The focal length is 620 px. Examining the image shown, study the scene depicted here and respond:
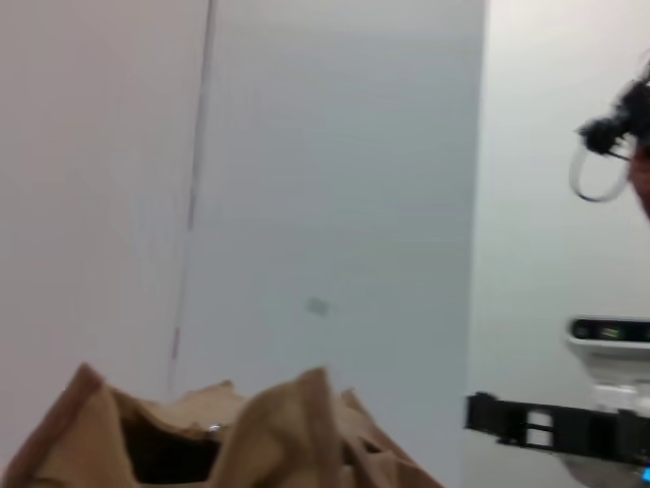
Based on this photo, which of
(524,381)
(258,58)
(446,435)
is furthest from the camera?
(524,381)

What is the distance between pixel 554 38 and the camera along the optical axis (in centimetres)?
166.7

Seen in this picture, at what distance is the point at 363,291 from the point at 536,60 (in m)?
1.144

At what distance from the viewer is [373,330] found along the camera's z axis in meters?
0.821

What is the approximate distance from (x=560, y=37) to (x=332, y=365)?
1269mm

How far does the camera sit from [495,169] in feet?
5.465

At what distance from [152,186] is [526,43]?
1.245m

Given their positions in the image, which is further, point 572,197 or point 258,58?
point 572,197

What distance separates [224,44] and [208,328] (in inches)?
16.38

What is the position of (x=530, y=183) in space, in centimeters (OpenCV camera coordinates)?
(56.1, -16.7, 164.5)

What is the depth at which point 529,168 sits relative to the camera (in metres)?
1.649

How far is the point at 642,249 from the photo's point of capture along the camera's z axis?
1571 mm

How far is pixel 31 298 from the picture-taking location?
61.1 cm

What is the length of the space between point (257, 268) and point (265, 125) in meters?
0.207

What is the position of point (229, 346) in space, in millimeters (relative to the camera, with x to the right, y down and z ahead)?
(-123, 137, 852)

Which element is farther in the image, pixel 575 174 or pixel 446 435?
pixel 575 174

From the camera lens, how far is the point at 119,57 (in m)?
0.752

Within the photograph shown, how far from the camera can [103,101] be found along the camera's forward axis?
28.36 inches

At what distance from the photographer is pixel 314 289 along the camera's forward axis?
84.3 cm

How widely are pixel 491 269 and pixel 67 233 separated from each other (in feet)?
3.992

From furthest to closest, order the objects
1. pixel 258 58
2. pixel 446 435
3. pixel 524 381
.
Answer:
pixel 524 381 → pixel 258 58 → pixel 446 435

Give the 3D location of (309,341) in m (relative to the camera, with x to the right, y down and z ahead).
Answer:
(-0.012, 0.128, 0.835)

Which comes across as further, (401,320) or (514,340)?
(514,340)
